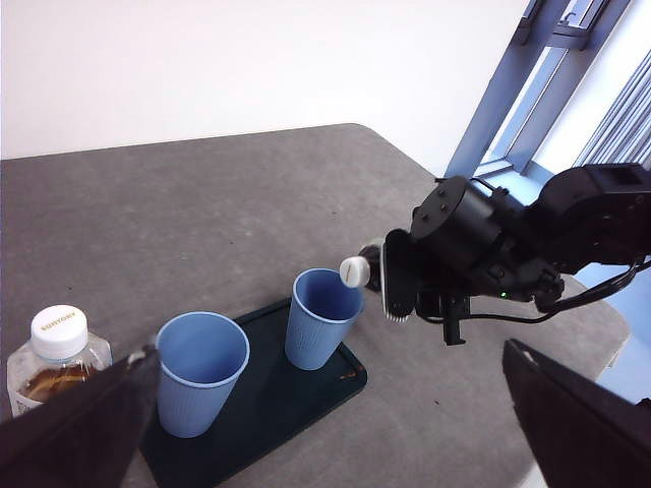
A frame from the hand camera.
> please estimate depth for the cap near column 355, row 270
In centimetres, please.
44.2 centimetres
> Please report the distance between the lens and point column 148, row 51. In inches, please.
29.4 inches
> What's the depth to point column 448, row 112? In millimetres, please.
1589 millimetres
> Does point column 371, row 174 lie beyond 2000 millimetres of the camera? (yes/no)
no
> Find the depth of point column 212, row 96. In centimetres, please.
88.7 centimetres
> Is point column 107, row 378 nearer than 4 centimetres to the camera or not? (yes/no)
no
